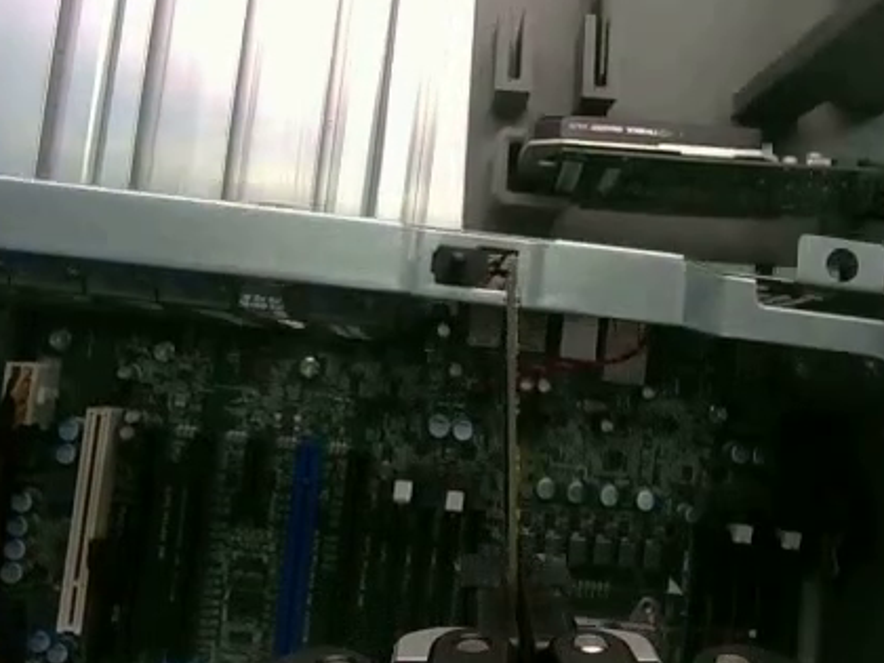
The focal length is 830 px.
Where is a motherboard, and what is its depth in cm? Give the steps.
Location: (240, 495)
Opposite edges: (4, 543), (766, 486)
Apparent span = sqrt((766 - 4)^2 + (543 - 486)^2) = 764 px
Physical span ≈ 30.6 cm
Depth = focal length * physical span / apparent span = 830 * 30.6 / 764 = 33.2 cm
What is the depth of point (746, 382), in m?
0.351
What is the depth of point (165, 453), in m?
0.331
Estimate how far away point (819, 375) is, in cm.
28.2
